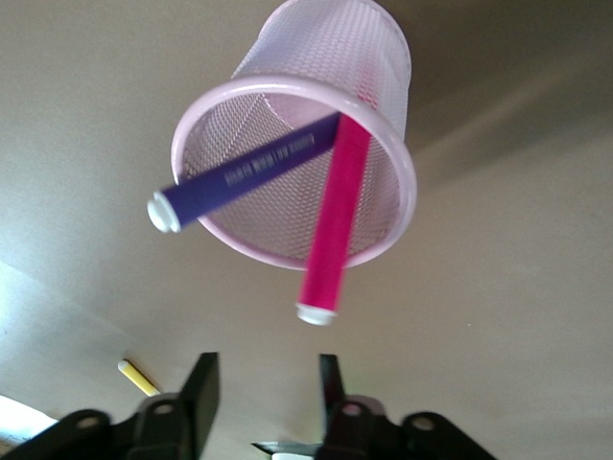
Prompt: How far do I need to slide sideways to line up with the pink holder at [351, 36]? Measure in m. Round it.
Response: 0.03 metres to the right

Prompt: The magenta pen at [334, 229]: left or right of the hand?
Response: right

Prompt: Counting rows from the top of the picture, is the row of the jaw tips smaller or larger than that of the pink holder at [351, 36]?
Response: larger

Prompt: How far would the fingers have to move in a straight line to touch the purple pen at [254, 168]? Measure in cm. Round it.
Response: about 8 centimetres

